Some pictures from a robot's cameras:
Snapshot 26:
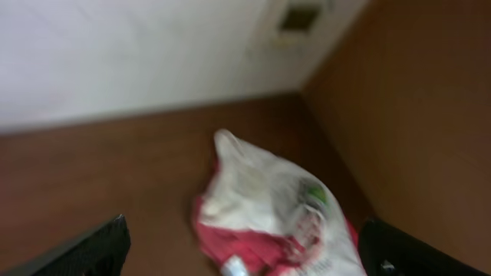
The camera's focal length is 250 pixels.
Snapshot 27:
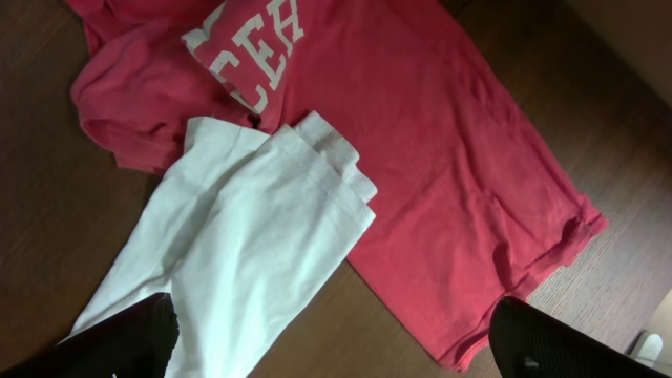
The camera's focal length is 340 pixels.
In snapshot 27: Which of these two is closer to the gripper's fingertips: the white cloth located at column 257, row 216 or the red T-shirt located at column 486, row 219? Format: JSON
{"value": "white cloth"}

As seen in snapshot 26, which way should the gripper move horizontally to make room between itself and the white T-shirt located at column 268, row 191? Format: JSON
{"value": "left"}

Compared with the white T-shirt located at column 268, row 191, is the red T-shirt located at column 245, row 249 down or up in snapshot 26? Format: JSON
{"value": "down"}

